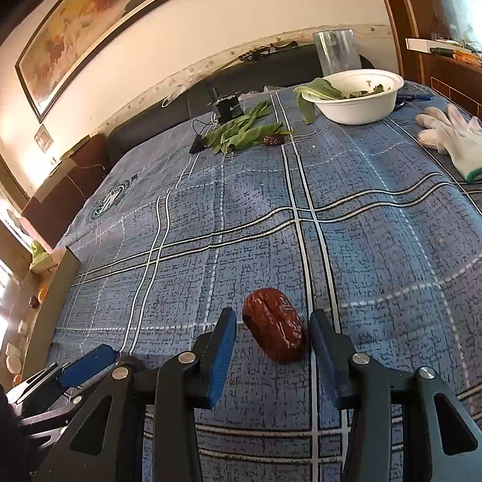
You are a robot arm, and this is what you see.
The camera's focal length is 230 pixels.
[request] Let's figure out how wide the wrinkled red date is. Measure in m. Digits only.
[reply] 0.026
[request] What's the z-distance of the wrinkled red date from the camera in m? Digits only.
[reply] 0.115
